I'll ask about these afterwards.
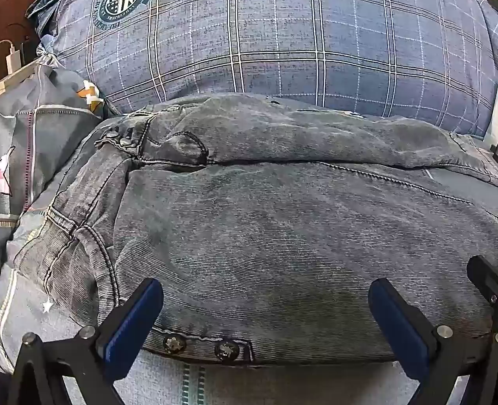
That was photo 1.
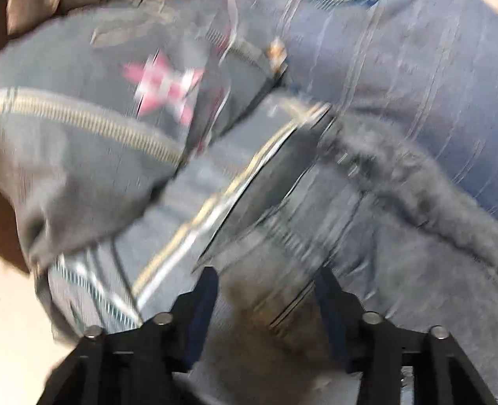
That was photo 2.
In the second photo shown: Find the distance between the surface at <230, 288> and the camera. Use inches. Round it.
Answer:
approx. 6 inches
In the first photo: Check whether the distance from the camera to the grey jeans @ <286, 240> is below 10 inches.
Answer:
yep
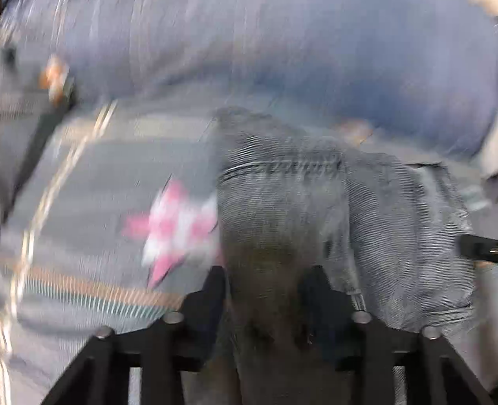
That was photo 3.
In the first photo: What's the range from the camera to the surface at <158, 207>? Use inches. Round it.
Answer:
approx. 7 inches
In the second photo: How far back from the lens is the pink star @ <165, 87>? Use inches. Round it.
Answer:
approx. 9 inches
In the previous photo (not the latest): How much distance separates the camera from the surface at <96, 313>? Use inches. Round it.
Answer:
approx. 5 inches
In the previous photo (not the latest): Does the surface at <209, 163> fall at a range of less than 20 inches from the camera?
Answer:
yep
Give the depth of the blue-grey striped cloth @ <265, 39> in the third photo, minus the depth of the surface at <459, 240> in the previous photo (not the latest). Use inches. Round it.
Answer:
4 inches
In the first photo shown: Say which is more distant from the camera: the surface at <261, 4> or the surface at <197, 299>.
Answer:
the surface at <261, 4>
